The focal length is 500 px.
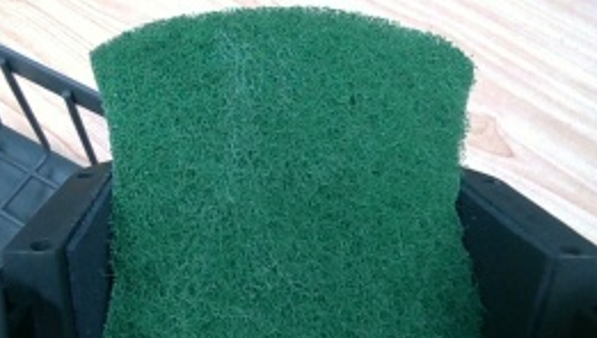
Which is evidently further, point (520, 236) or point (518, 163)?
point (518, 163)

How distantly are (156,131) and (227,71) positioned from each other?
0.015 metres

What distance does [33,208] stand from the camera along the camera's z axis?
18.9 cm

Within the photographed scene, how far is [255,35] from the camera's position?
0.080 m

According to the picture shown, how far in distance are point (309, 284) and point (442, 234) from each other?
23 millimetres

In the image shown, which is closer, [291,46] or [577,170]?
[291,46]

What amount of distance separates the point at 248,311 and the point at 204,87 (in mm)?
36

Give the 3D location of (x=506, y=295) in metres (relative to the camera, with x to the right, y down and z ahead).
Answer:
(0.030, 0.019, 0.076)

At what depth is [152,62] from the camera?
0.263ft

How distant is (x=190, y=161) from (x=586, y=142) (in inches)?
11.14

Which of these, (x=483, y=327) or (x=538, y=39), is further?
(x=538, y=39)

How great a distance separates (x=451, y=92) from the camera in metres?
0.085

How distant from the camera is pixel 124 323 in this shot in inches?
2.98

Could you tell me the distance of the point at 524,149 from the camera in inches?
11.40

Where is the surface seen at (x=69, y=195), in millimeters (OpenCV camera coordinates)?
(-38, 4, 79)

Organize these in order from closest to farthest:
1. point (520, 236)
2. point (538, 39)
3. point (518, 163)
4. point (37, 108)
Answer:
point (520, 236)
point (37, 108)
point (518, 163)
point (538, 39)

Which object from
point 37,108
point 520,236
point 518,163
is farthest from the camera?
point 518,163

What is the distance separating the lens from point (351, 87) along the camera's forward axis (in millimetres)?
81

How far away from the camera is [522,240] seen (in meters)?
0.073

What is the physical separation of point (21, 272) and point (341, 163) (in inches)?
1.93

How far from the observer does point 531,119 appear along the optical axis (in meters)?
0.302

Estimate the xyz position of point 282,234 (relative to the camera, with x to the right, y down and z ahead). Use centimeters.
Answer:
(-0.3, 1.0, 7.7)
